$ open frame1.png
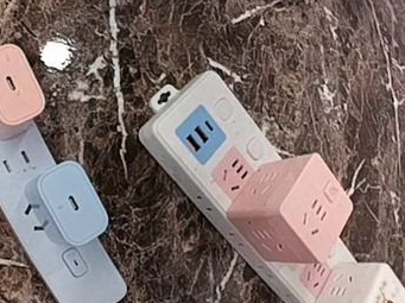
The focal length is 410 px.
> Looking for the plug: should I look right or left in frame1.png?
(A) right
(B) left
B
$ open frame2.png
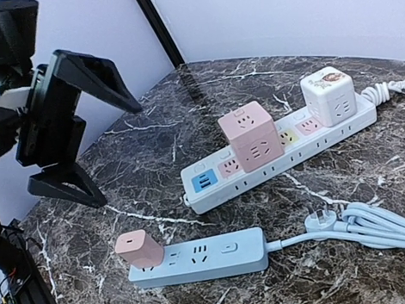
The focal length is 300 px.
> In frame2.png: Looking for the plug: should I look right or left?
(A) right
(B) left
A
